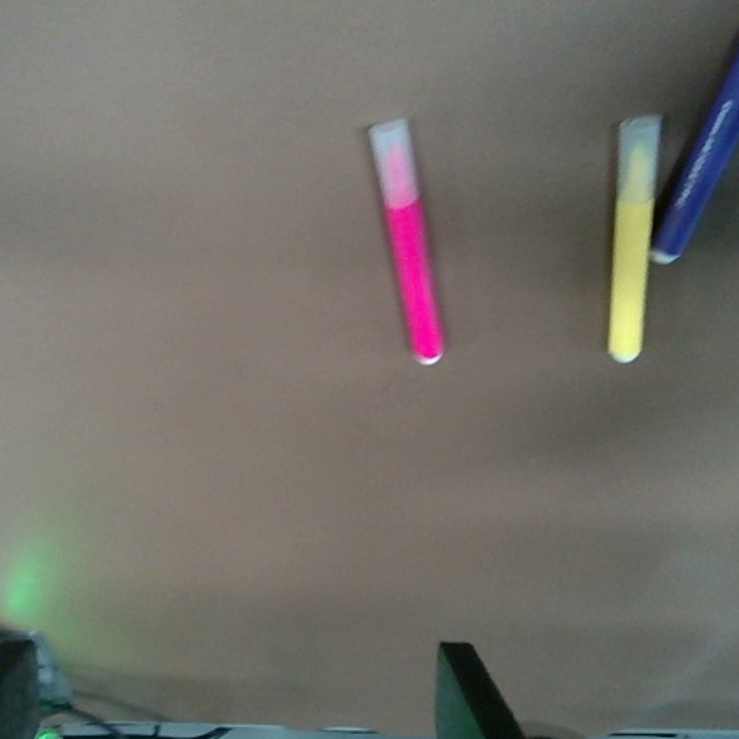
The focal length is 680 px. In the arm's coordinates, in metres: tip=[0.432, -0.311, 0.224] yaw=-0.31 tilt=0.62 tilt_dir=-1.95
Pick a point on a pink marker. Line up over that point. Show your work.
Pink marker: at (389, 139)
Going straight down, the gripper lands at: (277, 255)
Gap right in the picture ≈ 0.050 m
Gap up in the picture ≈ 0.058 m
Picture right, in the arm's axes = (cos(yaw), sin(yaw)) = (cos(-0.31), sin(-0.31)) = (0.952, -0.305)
Picture up, in the arm's axes = (-sin(yaw), cos(yaw)) = (0.305, 0.952)
Move = gap right · picture right + gap up · picture up = 0.050 · (0.952, -0.305) + 0.058 · (0.305, 0.952) = (0.065, 0.040) m
New position = tip + move = (0.432, -0.311) + (0.065, 0.040) = (0.497, -0.271) m
Distance to move = √(0.065² + 0.040²) = 0.076 m
Already lined up (within 0.02 m)? 0.076 ≥ 0.02, so no
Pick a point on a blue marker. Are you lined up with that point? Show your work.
Blue marker: at (701, 184)
Going straight down, the gripper lands at: (277, 255)
Gap right in the picture ≈ 0.188 m
Gap up in the picture ≈ 0.039 m
Picture right, in the arm's axes = (cos(yaw), sin(yaw)) = (cos(-0.31), sin(-0.31)) = (0.952, -0.305)
Picture up, in the arm's axes = (-sin(yaw), cos(yaw)) = (0.305, 0.952)
Move = gap right · picture right + gap up · picture up = 0.188 · (0.952, -0.305) + 0.039 · (0.305, 0.952) = (0.191, -0.020) m
New position = tip + move = (0.432, -0.311) + (0.191, -0.020) = (0.623, -0.331) m
Distance to move = √(0.191² + (-0.020)²) = 0.192 m
Lined up (within 0.02 m)? 0.192 ≥ 0.02, so no
